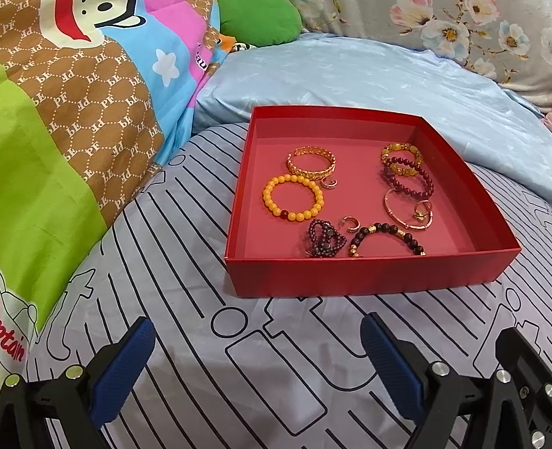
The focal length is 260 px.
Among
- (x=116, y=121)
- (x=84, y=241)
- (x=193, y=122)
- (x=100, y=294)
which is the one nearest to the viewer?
(x=100, y=294)

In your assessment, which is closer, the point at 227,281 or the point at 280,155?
the point at 227,281

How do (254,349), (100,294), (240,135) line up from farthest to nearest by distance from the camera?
(240,135) > (100,294) > (254,349)

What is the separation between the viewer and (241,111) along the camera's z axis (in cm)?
38.0

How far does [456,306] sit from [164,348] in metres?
0.230

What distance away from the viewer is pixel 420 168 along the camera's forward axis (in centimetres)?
27.1

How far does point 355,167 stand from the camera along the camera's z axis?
0.290 meters

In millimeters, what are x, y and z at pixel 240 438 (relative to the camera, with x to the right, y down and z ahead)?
(-18, 128, 115)

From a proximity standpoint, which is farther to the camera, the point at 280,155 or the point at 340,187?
the point at 280,155

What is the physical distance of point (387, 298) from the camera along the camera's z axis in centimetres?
17.8

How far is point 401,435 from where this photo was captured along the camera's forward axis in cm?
10.9

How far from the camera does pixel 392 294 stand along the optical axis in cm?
18.0

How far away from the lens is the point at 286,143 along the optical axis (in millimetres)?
326

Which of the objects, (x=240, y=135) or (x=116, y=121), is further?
(x=240, y=135)

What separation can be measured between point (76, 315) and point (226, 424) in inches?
6.18

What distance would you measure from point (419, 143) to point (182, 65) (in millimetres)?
380

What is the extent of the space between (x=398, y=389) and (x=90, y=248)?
11.13 inches

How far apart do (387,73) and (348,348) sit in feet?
2.022

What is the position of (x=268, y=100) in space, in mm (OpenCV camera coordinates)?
(-9, -189, 363)

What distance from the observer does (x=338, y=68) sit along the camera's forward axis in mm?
502

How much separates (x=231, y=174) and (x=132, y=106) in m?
0.152

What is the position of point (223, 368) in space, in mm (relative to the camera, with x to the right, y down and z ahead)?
(-33, 94, 147)

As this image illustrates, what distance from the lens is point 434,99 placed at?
1.346 feet
